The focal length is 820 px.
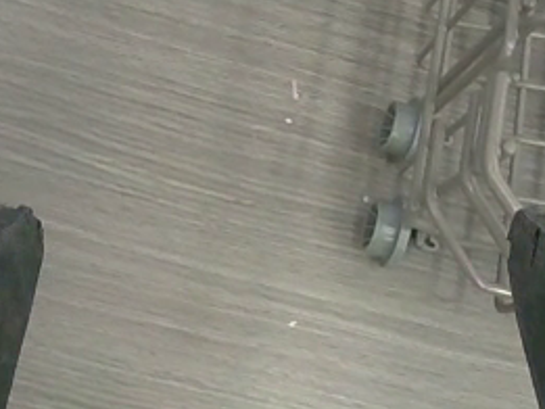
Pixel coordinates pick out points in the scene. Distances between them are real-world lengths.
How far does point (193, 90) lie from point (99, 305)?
0.114 meters

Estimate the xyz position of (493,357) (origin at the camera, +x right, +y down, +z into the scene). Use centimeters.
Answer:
(10.7, 7.4, 40.3)

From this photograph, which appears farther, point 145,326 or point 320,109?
point 320,109

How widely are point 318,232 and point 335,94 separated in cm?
7.4

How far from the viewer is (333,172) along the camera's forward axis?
412 millimetres

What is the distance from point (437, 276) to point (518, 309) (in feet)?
0.876

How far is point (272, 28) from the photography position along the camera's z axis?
1.397 feet

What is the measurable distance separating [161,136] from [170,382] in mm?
116

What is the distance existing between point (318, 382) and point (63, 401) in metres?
0.114

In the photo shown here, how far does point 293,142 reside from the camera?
0.412m

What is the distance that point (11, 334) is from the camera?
0.139 metres

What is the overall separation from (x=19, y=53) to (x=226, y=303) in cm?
15.8

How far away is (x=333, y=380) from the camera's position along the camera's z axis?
1.273 ft

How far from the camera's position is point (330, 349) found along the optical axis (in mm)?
391

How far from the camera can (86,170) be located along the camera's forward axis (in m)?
0.392

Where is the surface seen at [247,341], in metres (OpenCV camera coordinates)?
(-0.011, 0.062, 0.386)

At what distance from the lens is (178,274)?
0.388 metres

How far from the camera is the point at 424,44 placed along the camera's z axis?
43.9 cm

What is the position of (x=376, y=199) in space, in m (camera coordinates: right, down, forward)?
(0.052, -0.003, 0.412)
